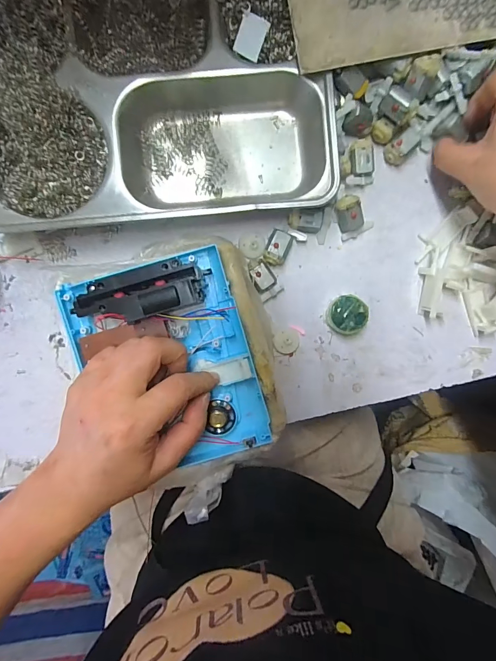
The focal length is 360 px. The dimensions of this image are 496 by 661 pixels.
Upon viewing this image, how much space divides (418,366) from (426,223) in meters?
0.128

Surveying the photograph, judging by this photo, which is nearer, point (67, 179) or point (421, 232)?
point (67, 179)

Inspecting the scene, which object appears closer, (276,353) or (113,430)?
(113,430)

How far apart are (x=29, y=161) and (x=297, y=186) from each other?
21.0cm

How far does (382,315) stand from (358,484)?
191mm

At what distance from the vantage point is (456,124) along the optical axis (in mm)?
287

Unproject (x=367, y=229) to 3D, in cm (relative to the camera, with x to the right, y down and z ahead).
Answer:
(10.7, -9.1, 31.7)

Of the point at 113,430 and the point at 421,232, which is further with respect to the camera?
the point at 421,232

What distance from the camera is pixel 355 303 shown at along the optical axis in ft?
1.006

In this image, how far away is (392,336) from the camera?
0.323 m

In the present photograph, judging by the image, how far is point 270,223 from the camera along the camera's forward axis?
308 millimetres

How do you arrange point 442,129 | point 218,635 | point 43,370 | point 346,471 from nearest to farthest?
point 218,635 < point 442,129 < point 43,370 < point 346,471

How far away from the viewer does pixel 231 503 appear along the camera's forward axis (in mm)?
353

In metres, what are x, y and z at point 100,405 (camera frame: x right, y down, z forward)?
(-0.093, 0.047, 0.228)

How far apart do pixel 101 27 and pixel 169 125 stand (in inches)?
3.64

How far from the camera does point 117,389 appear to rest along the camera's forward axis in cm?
23.0

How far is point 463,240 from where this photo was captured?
0.314 metres

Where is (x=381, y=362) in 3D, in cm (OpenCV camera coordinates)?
(12.0, 2.9, 32.3)

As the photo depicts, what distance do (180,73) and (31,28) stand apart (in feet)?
0.363

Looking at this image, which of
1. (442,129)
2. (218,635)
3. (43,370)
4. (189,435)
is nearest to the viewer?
(218,635)

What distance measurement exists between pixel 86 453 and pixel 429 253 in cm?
31.4

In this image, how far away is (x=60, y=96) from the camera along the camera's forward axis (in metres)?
0.263

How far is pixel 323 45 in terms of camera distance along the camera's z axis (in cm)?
25.7
